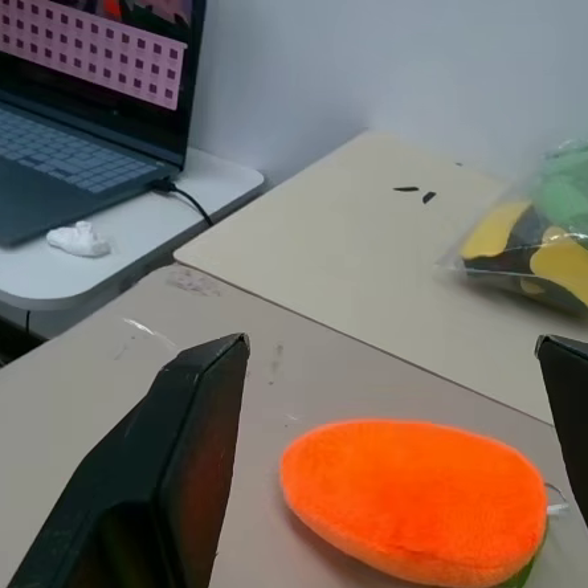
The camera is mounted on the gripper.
Query: In the real world, how long is the carrot toy located at (417, 501)?
Result: 3.8 inches.
Query: narrower than 1 inch, the carrot toy located at (417, 501)? Yes or no?
Result: No.
